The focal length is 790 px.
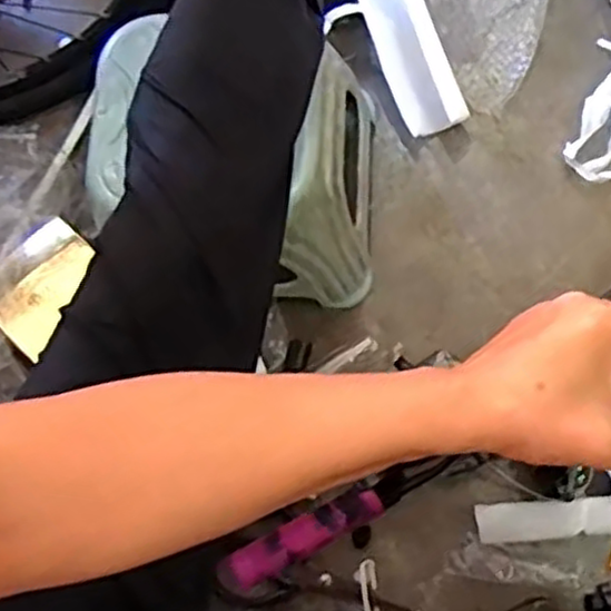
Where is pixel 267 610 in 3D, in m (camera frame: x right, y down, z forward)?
(-0.037, 0.321, 0.858)

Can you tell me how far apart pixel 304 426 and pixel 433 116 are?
0.60 m

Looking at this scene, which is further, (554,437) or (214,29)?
(214,29)

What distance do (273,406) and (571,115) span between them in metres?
0.71

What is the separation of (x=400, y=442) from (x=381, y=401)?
0.075ft

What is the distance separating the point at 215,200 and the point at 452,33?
17.27 inches

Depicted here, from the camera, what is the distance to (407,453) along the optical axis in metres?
0.40

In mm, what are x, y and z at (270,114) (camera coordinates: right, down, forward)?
(-27, -163, 682)

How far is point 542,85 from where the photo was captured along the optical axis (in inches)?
37.17

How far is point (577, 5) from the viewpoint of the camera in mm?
938

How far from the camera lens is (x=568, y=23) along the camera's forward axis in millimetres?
942

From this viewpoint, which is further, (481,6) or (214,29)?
(481,6)

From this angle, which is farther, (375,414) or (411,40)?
(411,40)

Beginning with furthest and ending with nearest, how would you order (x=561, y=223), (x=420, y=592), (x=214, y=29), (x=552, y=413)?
(x=561, y=223) > (x=420, y=592) > (x=214, y=29) > (x=552, y=413)

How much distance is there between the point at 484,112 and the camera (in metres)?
0.94

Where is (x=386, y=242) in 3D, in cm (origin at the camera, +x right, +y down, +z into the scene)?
(9.7, -7.5, 93.0)

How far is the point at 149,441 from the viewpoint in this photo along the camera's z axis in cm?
37.1

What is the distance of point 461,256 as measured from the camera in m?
0.92

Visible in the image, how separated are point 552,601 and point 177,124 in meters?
0.60

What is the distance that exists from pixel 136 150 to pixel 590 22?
59.5 cm

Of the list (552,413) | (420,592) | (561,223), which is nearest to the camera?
(552,413)

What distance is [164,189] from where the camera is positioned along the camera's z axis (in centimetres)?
66.1

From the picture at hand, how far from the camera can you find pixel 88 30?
0.96 metres
